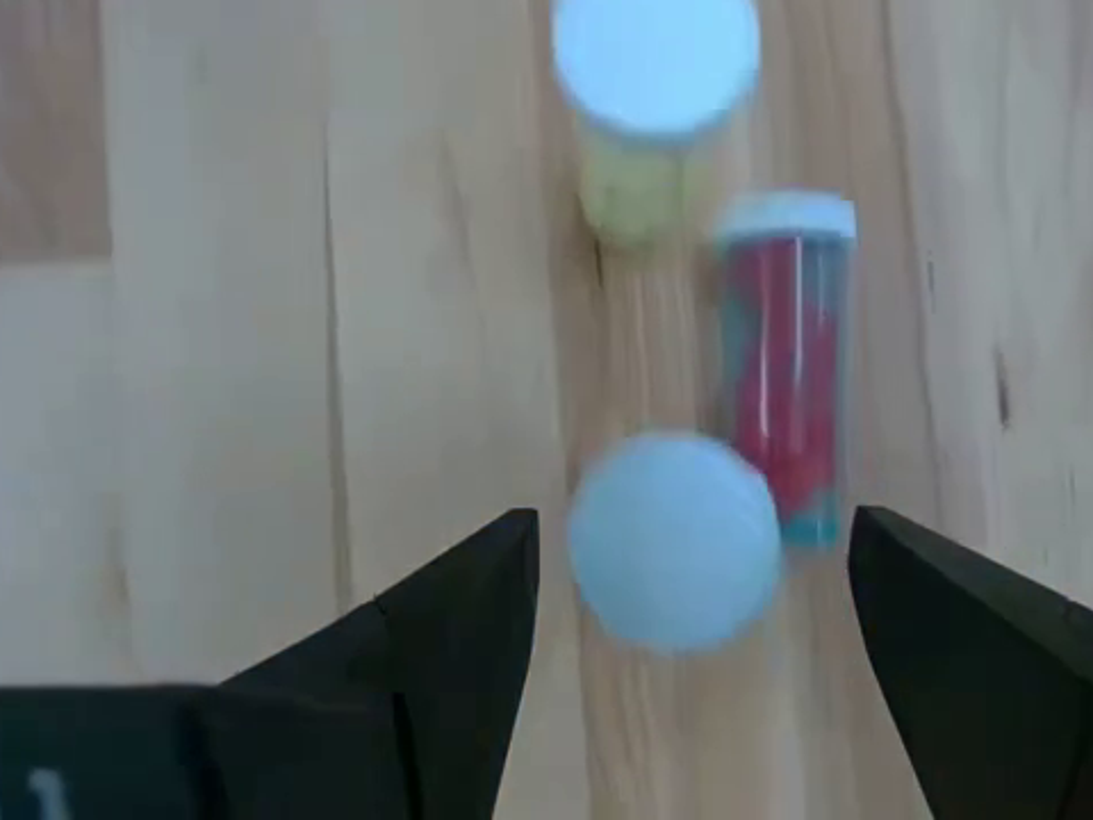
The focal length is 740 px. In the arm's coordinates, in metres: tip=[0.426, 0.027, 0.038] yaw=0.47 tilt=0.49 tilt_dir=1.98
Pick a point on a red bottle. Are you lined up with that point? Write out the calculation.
Red bottle: at (786, 367)
Where the gripper would land: (701, 538)
Offset right in the picture ≈ 0.019 m
Offset up in the picture ≈ 0.030 m
Picture right, in the arm's axes = (cos(yaw), sin(yaw)) = (cos(0.47), sin(0.47)) = (0.892, 0.453)
Picture up, in the arm's axes = (-sin(yaw), cos(yaw)) = (-0.453, 0.892)
Move = offset right × picture right + offset up × picture up = 0.019 × (0.892, 0.453) + 0.030 × (-0.453, 0.892) = (0.003, 0.035) m
Goal = tip + move = (0.426, 0.027) + (0.003, 0.035) = (0.429, 0.062) m
Distance to move = √(0.003² + 0.035²) = 0.035 m
Lined up (within 0.02 m)? 0.035 ≥ 0.02, so no
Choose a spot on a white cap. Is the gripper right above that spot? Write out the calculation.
White cap: at (672, 543)
Where the gripper would land: (701, 538)
Offset right in the picture ≈ -0.005 m
Offset up in the picture ≈ 0.000 m
Picture right, in the arm's axes = (cos(yaw), sin(yaw)) = (cos(0.47), sin(0.47)) = (0.892, 0.453)
Picture up, in the arm's axes = (-sin(yaw), cos(yaw)) = (-0.453, 0.892)
Move = offset right × picture right + offset up × picture up = -0.005 × (0.892, 0.453) + 0.000 × (-0.453, 0.892) = (-0.004, -0.002) m
Goal = tip + move = (0.426, 0.027) + (-0.004, -0.002) = (0.422, 0.025) m
Distance to move = √((-0.004)² + (-0.002)²) = 0.004 m
Lined up (within 0.02 m)? 0.004 < 0.02, so yes
